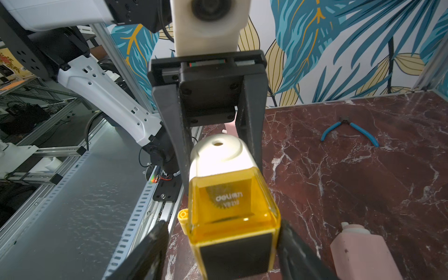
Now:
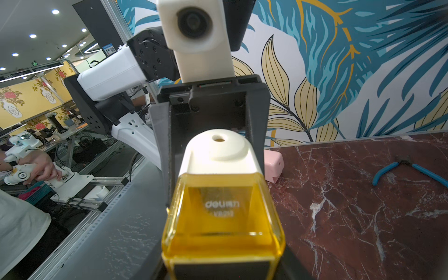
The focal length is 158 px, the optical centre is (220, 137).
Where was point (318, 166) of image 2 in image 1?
[280, 127]
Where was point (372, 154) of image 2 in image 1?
[323, 116]
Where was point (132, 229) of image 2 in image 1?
[98, 197]
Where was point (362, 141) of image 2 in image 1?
[316, 104]
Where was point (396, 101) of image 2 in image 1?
[346, 69]
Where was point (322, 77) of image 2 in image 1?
[290, 40]
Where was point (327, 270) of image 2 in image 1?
[282, 207]
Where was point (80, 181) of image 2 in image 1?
[19, 153]
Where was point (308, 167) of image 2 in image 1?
[272, 128]
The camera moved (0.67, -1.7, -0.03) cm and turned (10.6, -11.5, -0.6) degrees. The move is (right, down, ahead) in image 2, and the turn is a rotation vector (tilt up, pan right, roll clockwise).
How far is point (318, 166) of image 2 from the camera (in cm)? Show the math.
Same point in image 1: (280, 127)
Lens distortion: small
Without the rotation = (280, 127) rotated by (-10.6, 11.5, 0.6) degrees = (320, 158)
Shift in y = 158 − 166 = -8 px, too small to triangulate
Depth ≈ 45.4 cm
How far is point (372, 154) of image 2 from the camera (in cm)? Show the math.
Same point in image 1: (323, 116)
Lens distortion: small
Without the rotation = (323, 116) rotated by (-10.6, 11.5, 0.6) degrees = (375, 146)
Shift in y = 146 − 154 = -8 px, too small to triangulate
Depth ≈ 42.3 cm
